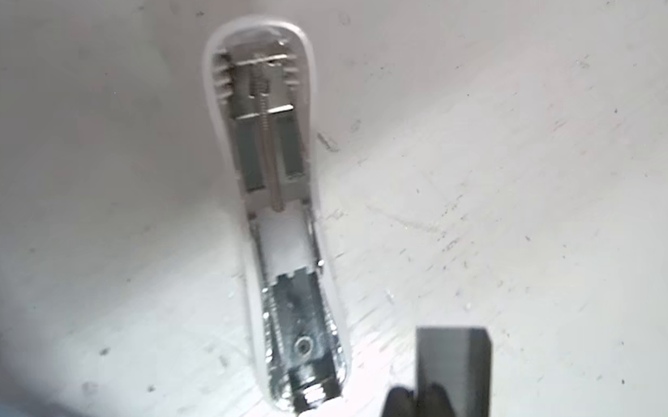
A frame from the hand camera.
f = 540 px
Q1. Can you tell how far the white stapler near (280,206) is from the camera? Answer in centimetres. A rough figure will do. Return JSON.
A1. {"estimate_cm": 16}

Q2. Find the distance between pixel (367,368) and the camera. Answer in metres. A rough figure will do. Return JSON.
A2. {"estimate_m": 0.19}

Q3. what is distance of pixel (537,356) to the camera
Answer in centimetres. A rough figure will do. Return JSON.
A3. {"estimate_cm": 21}

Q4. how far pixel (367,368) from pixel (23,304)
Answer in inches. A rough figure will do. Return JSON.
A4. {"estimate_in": 4}

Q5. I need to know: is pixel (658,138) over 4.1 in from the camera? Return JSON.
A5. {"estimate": true}

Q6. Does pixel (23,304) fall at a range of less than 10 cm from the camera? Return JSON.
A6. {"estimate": false}

